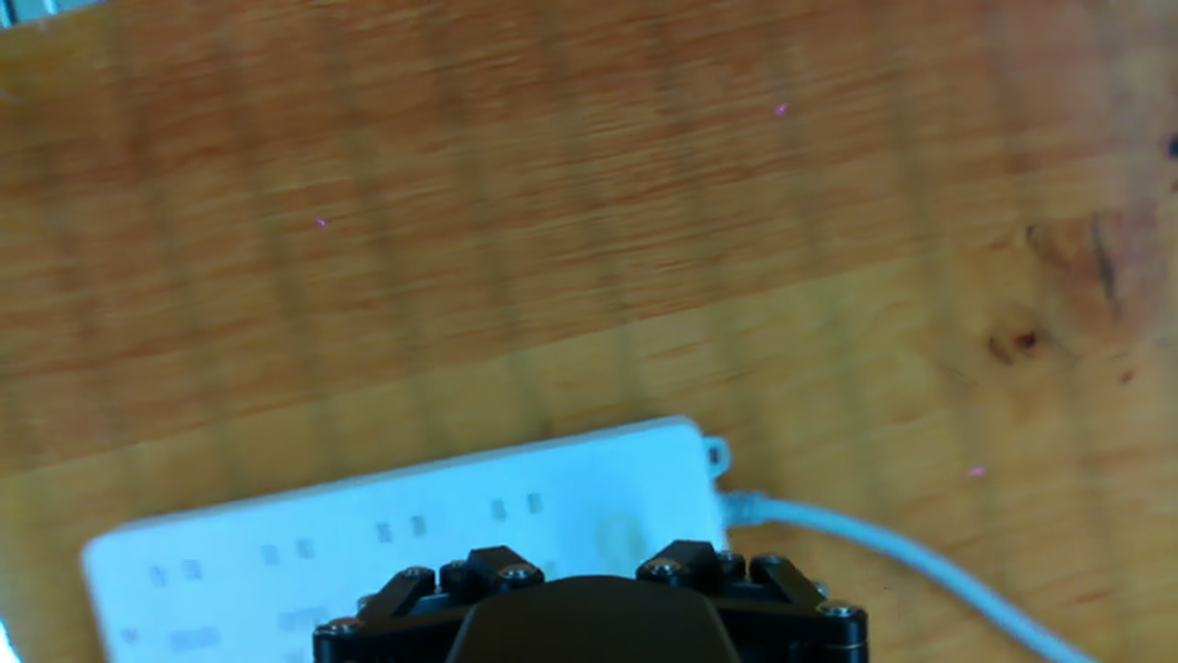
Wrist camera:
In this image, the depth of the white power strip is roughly 29.5 cm.
